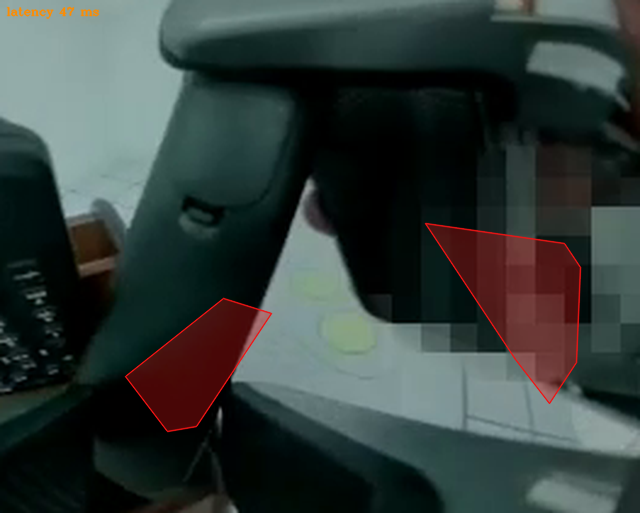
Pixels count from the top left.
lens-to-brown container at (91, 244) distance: 6.0 inches
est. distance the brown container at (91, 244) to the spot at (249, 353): 5.8 inches
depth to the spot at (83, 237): 5.9 inches
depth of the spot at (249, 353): 10.4 inches
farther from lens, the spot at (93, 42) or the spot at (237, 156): the spot at (93, 42)
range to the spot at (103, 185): 17.8 inches
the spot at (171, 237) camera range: 3.1 inches
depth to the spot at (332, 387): 10.1 inches
